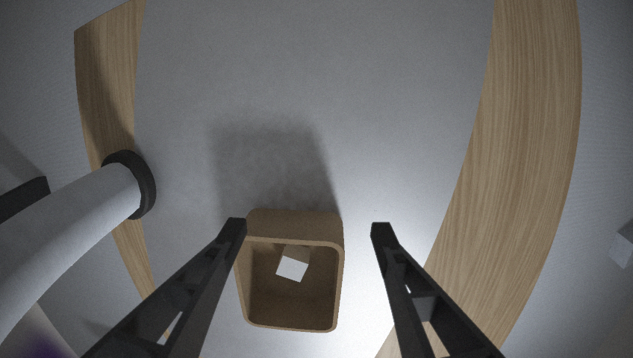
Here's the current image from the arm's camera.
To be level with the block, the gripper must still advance 110 millimetres.
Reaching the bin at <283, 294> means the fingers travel 41 millimetres to the left, 186 millimetres down and 139 millimetres forward.
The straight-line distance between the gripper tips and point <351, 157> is 144 millimetres.
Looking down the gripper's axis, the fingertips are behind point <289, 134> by 142 millimetres.
